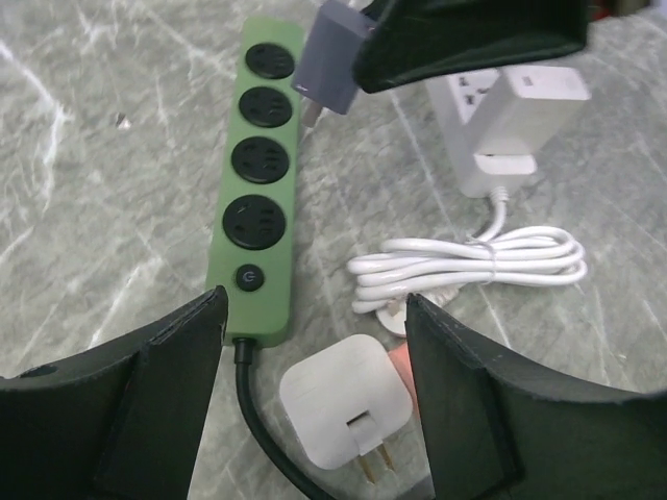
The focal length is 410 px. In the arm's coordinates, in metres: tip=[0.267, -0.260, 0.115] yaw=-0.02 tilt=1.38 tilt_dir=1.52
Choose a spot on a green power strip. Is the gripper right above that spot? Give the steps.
Green power strip: at (251, 245)
Where the gripper would land: (289, 363)
Offset right in the image: about -0.029 m
Offset up in the image: about 0.057 m
Image right, in the arm's axes = (cos(yaw), sin(yaw)) = (cos(-0.02), sin(-0.02)) = (1.000, -0.020)
Image up, in the arm's axes = (-sin(yaw), cos(yaw)) = (0.020, 1.000)
Move = offset right * image right + offset up * image up = -0.029 * (1.000, -0.020) + 0.057 * (0.020, 1.000) = (-0.028, 0.058) m
New position = tip + move = (0.267, -0.260) + (-0.028, 0.058) = (0.239, -0.202) m
Length of the move = sqrt((-0.028)^2 + 0.058^2) = 0.064 m
Lined up (within 0.02 m)? 0.064 >= 0.02, so no
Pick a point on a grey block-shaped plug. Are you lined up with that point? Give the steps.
Grey block-shaped plug: at (323, 78)
Where the gripper would land: (289, 363)
Offset right in the image: about -0.004 m
Offset up in the image: about 0.089 m
Image right, in the arm's axes = (cos(yaw), sin(yaw)) = (cos(-0.02), sin(-0.02)) = (1.000, -0.020)
Image up, in the arm's axes = (-sin(yaw), cos(yaw)) = (0.020, 1.000)
Move = offset right * image right + offset up * image up = -0.004 * (1.000, -0.020) + 0.089 * (0.020, 1.000) = (-0.002, 0.089) m
New position = tip + move = (0.267, -0.260) + (-0.002, 0.089) = (0.265, -0.171) m
Length of the move = sqrt((-0.002)^2 + 0.089^2) = 0.089 m
Lined up (within 0.02 m)? 0.089 >= 0.02, so no
